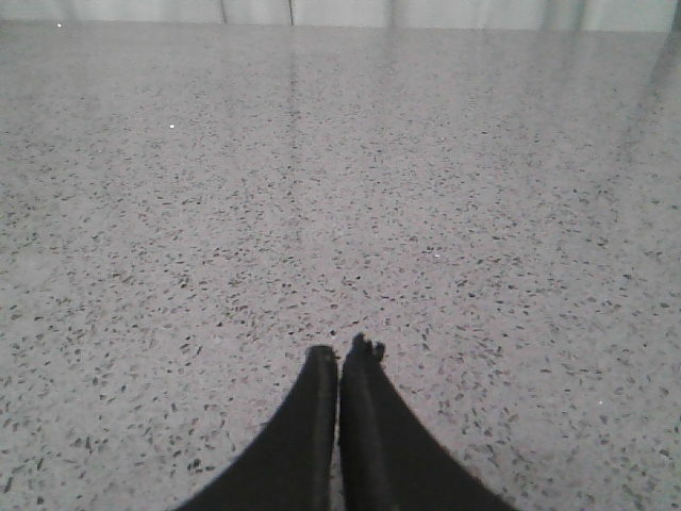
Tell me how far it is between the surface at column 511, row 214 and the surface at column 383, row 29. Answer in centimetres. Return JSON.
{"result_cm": 35.2}
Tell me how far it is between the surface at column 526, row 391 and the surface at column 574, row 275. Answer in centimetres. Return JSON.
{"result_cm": 6.9}
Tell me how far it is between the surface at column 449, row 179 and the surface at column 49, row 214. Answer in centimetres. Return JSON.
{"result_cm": 19.9}
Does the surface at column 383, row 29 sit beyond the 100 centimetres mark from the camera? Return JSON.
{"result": false}
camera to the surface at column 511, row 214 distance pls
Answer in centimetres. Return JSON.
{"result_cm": 25.4}
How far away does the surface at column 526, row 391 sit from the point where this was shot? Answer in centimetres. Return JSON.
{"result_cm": 16.7}
